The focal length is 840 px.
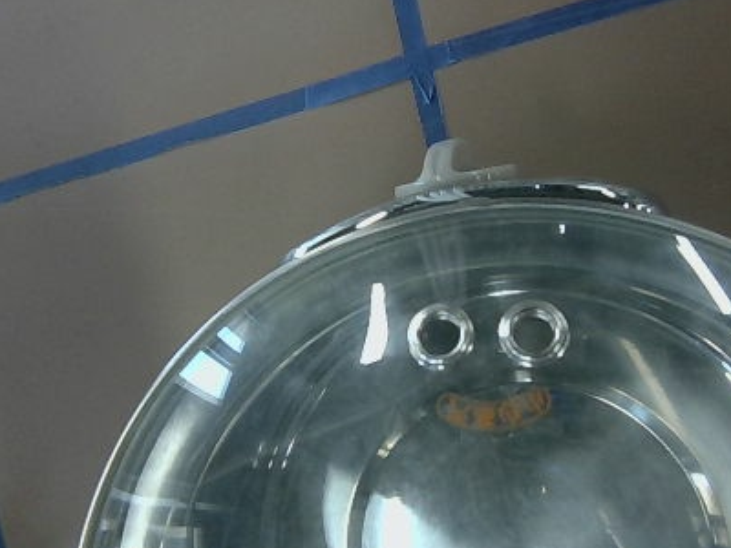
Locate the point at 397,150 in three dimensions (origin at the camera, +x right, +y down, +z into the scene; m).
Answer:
(0.013, -0.051, 0.350)

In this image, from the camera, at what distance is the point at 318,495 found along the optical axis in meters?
0.29

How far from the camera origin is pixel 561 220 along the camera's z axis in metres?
0.21

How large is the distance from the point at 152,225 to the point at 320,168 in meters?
0.08

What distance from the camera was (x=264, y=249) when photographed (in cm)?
36.4

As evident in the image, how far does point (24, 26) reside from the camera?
1.271 feet

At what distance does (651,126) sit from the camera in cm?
32.7

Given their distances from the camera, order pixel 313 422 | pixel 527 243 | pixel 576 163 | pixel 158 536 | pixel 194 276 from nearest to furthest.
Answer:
pixel 527 243
pixel 158 536
pixel 313 422
pixel 576 163
pixel 194 276

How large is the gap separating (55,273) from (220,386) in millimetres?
180

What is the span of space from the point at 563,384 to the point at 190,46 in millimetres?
216

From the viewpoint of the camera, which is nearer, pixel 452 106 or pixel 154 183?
pixel 452 106

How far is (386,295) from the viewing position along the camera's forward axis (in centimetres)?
23.6

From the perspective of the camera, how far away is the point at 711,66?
1.057ft

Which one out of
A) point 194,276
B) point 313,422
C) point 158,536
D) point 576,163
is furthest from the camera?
point 194,276

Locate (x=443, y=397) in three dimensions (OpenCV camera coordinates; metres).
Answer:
(0.027, 0.042, 0.287)

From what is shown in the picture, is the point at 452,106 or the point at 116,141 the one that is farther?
the point at 116,141

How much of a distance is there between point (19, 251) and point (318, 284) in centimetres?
21.8

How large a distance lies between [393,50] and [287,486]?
0.594 ft

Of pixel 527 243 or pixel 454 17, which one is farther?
pixel 454 17

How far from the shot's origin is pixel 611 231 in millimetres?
206

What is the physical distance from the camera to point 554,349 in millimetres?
259

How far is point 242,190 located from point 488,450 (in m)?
0.15

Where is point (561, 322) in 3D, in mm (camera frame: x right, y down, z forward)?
(58, 14, 247)
